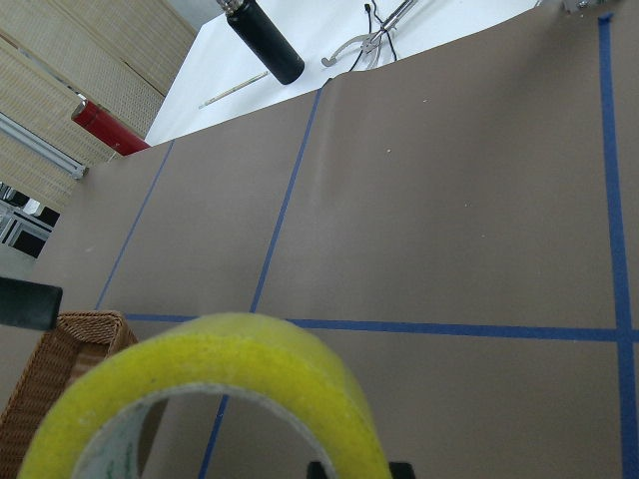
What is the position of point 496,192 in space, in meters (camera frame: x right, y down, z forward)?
(0.179, -0.046, 0.466)

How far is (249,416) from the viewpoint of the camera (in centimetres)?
51.3

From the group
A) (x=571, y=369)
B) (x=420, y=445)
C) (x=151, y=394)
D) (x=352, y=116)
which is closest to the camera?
(x=151, y=394)

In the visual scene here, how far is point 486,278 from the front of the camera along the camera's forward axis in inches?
16.84

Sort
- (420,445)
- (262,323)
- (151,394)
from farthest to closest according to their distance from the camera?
(420,445) > (262,323) > (151,394)

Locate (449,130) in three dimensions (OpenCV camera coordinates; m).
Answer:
(0.153, -0.127, 0.543)

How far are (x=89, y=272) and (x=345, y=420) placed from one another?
94.0 centimetres

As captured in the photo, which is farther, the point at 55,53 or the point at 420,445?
the point at 55,53

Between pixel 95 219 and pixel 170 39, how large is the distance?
4.106 ft

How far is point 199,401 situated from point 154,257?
1.049 feet

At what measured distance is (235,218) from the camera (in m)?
0.716

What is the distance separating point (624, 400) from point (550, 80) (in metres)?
0.332

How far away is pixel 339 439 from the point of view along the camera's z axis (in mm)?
112

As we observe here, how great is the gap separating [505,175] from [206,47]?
1.247 metres

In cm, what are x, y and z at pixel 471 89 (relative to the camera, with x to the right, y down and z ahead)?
(18.3, -17.9, 55.5)

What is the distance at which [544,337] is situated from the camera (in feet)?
1.227

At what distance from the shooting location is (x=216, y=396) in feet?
1.830

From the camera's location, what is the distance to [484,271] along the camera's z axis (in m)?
0.432

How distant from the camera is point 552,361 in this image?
362mm

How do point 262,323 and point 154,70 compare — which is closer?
point 262,323

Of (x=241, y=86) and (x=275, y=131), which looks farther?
(x=241, y=86)

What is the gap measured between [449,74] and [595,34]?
163 mm

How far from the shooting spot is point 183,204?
0.836 meters
